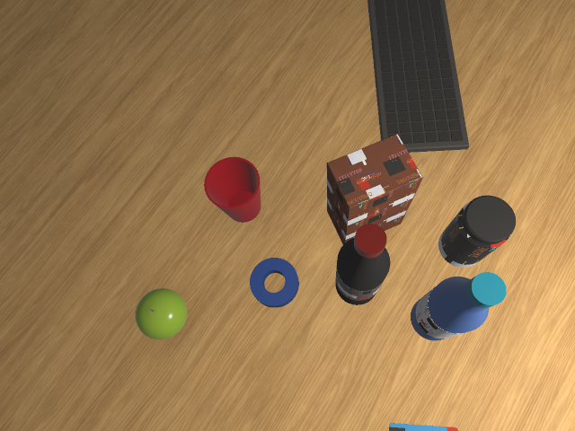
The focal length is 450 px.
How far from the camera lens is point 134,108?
77.7cm

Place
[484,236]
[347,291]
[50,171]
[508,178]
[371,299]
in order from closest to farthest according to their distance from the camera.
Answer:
1. [484,236]
2. [347,291]
3. [371,299]
4. [508,178]
5. [50,171]

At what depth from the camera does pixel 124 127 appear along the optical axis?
76.6 centimetres

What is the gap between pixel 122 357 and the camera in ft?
2.097

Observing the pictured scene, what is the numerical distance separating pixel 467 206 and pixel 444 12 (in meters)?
0.415

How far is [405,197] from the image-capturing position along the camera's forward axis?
1.811ft

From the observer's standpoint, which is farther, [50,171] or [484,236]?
[50,171]

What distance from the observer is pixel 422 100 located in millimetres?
718

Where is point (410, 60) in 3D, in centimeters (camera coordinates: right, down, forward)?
(20.2, -25.5, 74.4)

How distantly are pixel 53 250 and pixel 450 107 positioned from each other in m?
0.658

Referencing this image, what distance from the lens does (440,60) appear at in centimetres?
73.6

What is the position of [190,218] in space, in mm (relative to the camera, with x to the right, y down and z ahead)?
(-150, 5, 700)

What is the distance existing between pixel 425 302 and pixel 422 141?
0.272 meters

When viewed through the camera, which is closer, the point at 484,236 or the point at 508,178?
the point at 484,236

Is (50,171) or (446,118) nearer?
(446,118)

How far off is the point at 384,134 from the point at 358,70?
0.136m

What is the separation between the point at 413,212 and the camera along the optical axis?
673 millimetres

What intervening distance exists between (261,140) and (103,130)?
273 mm

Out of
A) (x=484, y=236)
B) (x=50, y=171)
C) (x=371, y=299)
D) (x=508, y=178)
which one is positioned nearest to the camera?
(x=484, y=236)

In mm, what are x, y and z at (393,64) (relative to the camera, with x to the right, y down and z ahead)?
(175, -248, 741)

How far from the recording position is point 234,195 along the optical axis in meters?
0.703

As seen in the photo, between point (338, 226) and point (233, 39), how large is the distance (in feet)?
1.340

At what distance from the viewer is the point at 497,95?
28.56 inches
